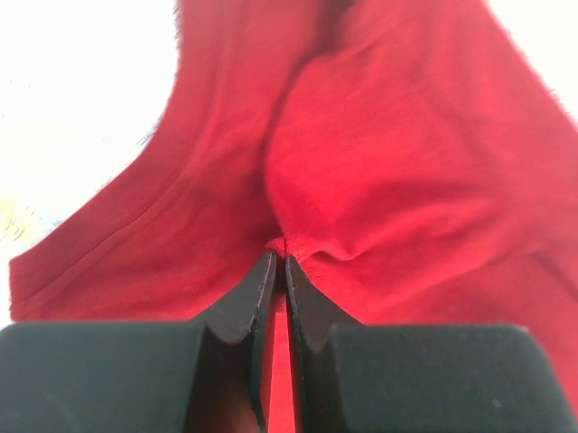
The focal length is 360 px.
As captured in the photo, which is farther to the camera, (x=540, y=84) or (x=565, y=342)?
(x=565, y=342)

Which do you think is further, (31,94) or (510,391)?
(31,94)

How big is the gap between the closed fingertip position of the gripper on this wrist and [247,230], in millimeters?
41

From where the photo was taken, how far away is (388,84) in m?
0.177

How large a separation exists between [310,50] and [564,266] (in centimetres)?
25.5

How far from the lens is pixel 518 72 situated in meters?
0.198

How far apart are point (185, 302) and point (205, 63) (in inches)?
4.67

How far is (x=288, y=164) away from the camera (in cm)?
17.9

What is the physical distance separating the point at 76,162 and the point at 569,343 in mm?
391

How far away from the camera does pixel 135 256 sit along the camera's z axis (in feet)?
0.576

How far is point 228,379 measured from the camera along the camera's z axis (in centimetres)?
5.3

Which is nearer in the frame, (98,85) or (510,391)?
(510,391)

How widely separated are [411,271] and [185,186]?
14.0cm

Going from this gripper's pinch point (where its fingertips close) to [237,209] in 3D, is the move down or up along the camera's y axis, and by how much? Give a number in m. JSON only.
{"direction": "up", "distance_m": 0.023}

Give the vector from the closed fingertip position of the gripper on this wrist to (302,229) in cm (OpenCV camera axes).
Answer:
(1.3, -1.3, 3.9)

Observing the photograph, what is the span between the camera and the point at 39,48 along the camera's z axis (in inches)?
5.42

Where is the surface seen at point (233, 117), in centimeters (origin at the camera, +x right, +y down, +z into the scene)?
(-2.2, -4.7, 16.4)

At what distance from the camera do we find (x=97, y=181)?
0.160 m

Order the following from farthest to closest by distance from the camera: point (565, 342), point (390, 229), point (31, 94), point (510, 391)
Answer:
point (565, 342) > point (390, 229) > point (31, 94) > point (510, 391)

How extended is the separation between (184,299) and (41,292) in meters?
0.067

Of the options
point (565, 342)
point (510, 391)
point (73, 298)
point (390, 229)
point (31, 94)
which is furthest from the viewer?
point (565, 342)

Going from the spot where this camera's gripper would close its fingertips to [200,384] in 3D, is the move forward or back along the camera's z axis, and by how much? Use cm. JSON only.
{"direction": "back", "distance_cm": 10.6}

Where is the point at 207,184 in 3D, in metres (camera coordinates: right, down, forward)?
(-0.036, -0.017, 0.172)

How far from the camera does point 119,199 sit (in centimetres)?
16.4

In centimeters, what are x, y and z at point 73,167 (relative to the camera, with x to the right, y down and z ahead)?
(-9.2, -2.3, 15.6)

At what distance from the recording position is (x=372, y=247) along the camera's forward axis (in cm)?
20.5

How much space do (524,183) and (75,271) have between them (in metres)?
0.265
